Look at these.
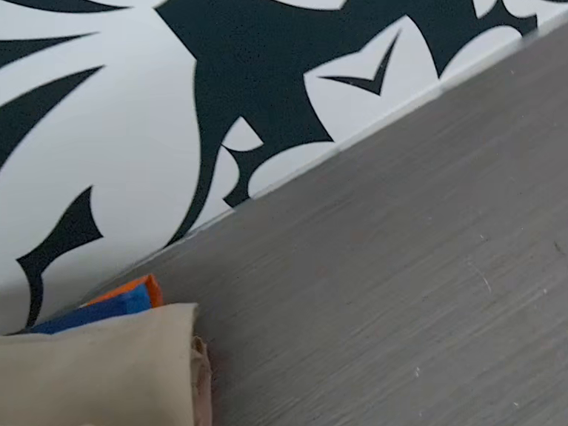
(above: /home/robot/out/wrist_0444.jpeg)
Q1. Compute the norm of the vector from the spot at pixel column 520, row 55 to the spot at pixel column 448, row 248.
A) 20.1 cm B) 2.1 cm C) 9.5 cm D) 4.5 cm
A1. A)

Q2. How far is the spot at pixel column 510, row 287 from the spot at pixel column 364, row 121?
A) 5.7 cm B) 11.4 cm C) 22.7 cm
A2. C)

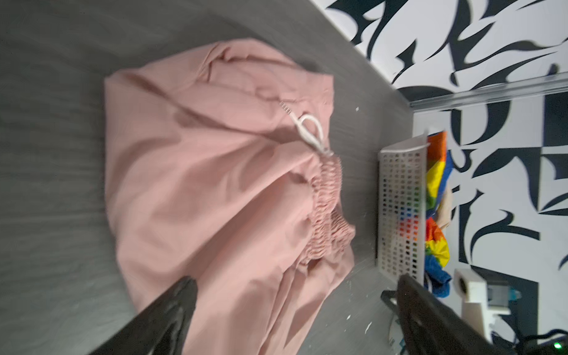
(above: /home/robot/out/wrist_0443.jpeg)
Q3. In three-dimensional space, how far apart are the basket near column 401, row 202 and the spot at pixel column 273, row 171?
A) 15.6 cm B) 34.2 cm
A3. B)

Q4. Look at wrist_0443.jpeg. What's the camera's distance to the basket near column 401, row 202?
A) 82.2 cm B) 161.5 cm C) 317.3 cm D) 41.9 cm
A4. D)

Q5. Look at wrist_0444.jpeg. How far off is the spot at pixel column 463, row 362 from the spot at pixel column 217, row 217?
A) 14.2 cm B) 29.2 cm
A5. B)

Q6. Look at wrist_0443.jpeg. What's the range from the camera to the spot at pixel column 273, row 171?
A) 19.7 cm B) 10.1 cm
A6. A)

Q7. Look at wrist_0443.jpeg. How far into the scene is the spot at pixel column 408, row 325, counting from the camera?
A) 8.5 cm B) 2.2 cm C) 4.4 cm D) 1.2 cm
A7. A)

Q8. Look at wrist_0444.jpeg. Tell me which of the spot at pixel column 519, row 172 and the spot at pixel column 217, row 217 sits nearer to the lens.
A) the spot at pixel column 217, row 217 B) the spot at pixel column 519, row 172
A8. B)

